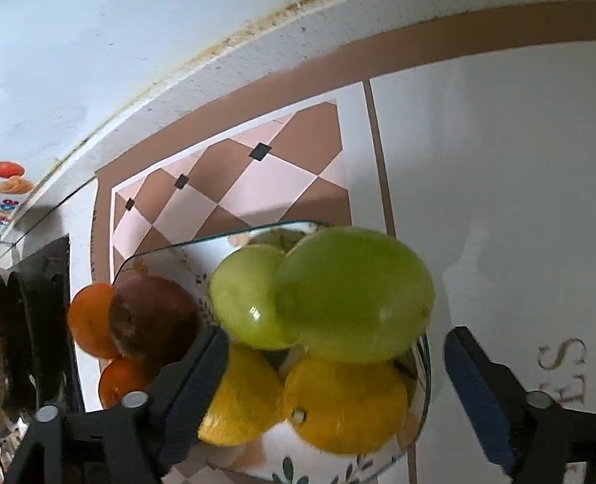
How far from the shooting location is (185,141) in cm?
27.9

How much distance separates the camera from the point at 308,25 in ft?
0.617

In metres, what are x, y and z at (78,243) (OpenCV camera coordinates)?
(-0.291, 0.002, 0.377)

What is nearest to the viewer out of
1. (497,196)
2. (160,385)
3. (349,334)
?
(160,385)

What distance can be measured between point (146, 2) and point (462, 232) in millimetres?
236

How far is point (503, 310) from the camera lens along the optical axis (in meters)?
0.149

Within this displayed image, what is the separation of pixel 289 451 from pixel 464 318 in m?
0.135

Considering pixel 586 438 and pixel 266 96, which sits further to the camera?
pixel 266 96

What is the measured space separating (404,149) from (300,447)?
0.634 feet

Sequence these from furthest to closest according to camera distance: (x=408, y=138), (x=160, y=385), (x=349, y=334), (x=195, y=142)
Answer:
1. (x=195, y=142)
2. (x=408, y=138)
3. (x=349, y=334)
4. (x=160, y=385)

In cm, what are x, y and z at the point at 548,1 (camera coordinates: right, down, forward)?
(16.2, -16.5, 13.6)

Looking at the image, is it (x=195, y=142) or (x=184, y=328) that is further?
(x=195, y=142)

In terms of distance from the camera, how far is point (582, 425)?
4.9cm

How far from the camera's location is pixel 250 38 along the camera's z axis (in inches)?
7.82

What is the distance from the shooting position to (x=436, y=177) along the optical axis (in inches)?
6.86

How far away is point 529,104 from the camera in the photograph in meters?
0.149

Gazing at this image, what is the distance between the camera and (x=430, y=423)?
0.160 m

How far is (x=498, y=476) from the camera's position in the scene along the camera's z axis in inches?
5.27

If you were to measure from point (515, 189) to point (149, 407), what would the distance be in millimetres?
186

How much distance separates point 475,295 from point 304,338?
0.096 metres

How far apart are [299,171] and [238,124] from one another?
0.243 ft

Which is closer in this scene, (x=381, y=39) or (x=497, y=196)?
(x=497, y=196)

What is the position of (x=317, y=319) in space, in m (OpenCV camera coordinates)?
(0.007, 0.027, 0.116)
